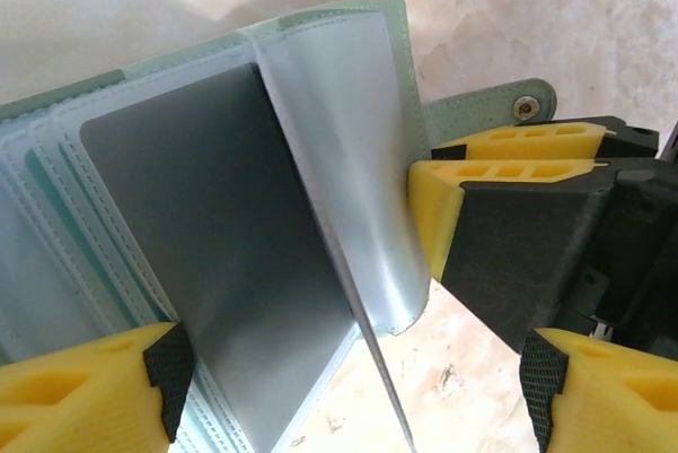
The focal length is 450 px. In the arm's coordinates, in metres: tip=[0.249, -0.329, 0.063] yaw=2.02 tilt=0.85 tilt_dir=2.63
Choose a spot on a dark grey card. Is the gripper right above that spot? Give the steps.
Dark grey card: at (194, 164)
Going straight down, the gripper lands at: (267, 311)
Offset right in the picture ≈ -0.021 m
Offset up in the picture ≈ 0.039 m
Picture right, in the arm's axes = (cos(yaw), sin(yaw)) = (cos(2.02), sin(2.02)) = (-0.434, 0.901)
Picture up, in the arm's axes = (-sin(yaw), cos(yaw)) = (-0.901, -0.434)
Move = offset right * picture right + offset up * picture up = -0.021 * (-0.434, 0.901) + 0.039 * (-0.901, -0.434) = (-0.026, -0.036) m
Target = tip + move = (0.249, -0.329) + (-0.026, -0.036) = (0.223, -0.365) m
Distance to move = sqrt((-0.026)^2 + (-0.036)^2) = 0.044 m
Lined up (within 0.02 m)? 0.044 >= 0.02, so no
